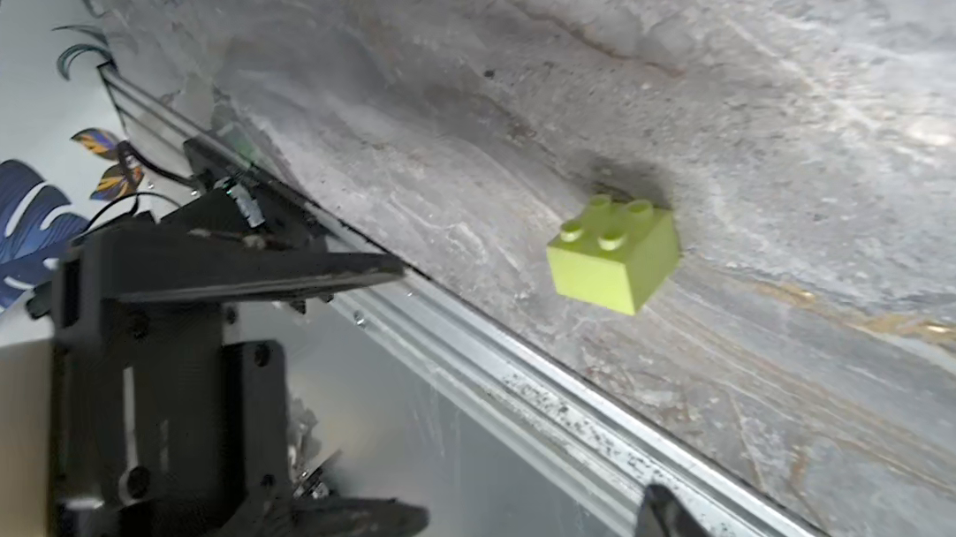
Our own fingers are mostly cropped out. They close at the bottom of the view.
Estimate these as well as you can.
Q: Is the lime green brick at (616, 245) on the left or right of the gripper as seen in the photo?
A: right
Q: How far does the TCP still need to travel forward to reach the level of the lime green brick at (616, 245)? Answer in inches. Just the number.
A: 3.9
